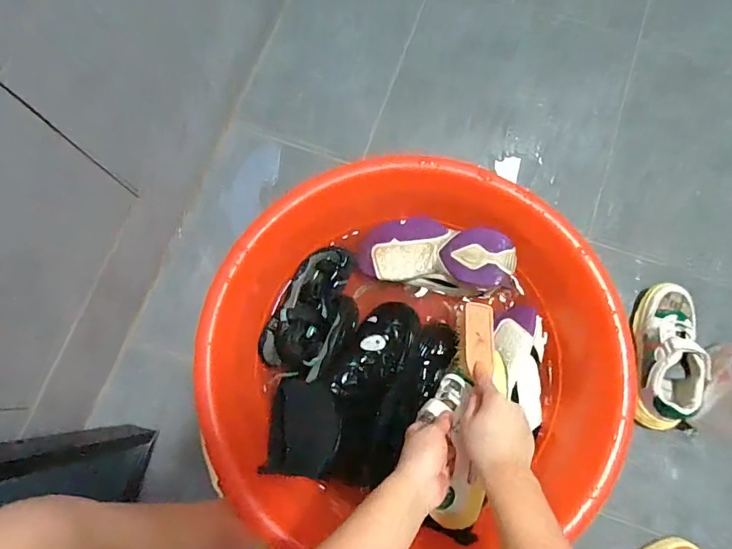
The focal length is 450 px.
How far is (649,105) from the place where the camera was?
80.5 cm

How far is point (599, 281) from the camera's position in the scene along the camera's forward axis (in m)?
0.561

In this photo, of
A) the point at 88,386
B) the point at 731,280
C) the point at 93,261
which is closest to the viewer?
the point at 93,261

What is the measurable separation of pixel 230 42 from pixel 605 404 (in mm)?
738

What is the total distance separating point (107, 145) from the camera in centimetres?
52.1

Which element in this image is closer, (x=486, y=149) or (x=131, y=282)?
(x=131, y=282)

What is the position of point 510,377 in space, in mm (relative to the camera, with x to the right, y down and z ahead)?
(197, 140, 614)

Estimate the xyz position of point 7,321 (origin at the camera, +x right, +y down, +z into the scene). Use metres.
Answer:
(-0.373, 0.049, 0.475)

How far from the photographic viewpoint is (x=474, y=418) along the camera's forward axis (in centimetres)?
46.9

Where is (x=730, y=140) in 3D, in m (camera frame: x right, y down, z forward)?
(0.629, -0.230, 0.782)

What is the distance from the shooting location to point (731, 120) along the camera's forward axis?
2.583ft

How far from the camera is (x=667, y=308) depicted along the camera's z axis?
66.8 centimetres

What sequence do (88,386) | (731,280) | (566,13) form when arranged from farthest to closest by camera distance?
(566,13) > (731,280) > (88,386)

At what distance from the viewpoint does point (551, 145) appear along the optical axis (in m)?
0.790

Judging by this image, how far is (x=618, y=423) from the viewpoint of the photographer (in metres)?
0.524

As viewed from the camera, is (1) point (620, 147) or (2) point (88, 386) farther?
(1) point (620, 147)

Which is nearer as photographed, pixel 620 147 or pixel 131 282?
pixel 131 282

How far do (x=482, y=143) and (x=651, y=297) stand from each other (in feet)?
1.223

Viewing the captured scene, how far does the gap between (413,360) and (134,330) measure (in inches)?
17.00

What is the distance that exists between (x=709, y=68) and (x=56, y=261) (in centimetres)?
109.1

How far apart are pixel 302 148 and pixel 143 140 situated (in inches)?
10.49

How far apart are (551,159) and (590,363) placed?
0.377m

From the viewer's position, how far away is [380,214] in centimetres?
65.5
